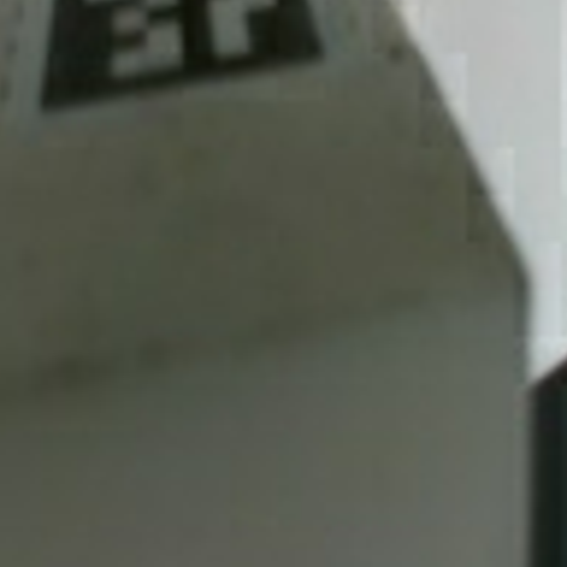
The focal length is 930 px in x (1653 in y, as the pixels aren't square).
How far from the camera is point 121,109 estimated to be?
0.215 feet

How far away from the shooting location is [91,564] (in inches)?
2.17

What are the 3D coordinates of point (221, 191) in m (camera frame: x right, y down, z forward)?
(-0.004, -0.003, 0.060)

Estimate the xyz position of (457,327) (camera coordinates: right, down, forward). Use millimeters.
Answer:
(10, 1, 54)

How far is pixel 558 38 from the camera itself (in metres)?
0.117

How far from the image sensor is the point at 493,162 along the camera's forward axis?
0.120 meters

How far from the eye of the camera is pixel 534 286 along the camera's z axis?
12.7cm

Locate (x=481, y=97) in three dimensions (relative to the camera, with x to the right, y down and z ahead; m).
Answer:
(0.025, -0.013, 0.117)

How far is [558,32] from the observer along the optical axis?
11.7 centimetres

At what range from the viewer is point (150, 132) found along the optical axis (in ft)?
0.211

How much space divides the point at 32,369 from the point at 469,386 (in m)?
0.025

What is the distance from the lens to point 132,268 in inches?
2.19

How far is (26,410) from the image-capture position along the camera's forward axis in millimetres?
52

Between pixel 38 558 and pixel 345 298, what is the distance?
0.065 ft
